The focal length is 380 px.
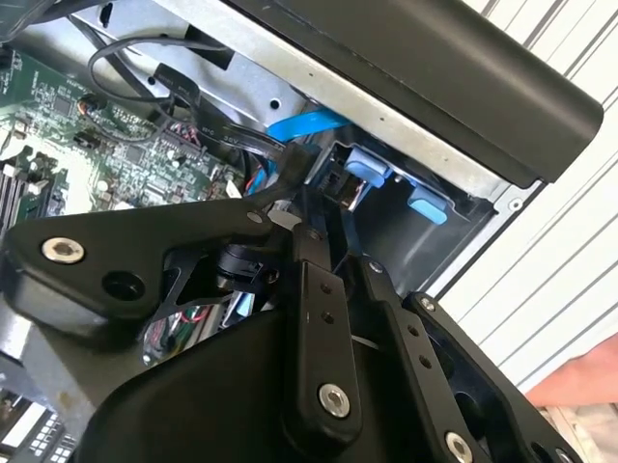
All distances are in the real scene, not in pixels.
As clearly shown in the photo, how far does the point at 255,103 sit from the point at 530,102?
0.13 m

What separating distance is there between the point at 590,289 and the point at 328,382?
390 mm

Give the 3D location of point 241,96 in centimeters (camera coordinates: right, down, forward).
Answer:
(-3.4, -6.9, 19.9)

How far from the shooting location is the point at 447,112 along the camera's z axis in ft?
0.42

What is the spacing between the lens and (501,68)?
0.409 feet

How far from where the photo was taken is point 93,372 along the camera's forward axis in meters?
0.06

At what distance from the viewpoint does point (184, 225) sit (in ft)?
0.31

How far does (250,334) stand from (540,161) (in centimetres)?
11.7

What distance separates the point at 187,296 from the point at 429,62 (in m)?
0.10

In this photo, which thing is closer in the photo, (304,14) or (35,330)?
(35,330)

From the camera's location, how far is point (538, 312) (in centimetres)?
37.1

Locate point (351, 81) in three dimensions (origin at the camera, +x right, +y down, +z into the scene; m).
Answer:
(0.014, -0.049, 0.127)

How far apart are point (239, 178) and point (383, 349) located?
0.23 meters

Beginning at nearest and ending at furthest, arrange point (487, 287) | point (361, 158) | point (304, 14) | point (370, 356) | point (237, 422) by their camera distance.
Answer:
1. point (237, 422)
2. point (370, 356)
3. point (304, 14)
4. point (361, 158)
5. point (487, 287)

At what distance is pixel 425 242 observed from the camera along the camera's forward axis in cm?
19.5

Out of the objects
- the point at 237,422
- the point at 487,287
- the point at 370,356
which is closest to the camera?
the point at 237,422

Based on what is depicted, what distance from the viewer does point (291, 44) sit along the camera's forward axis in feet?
0.40

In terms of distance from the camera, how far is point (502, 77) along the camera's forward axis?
12.5 cm

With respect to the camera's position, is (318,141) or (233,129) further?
(318,141)

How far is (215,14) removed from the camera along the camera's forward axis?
0.12 meters

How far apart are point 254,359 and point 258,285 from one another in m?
0.04

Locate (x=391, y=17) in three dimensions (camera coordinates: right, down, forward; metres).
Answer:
(0.026, -0.065, 0.117)
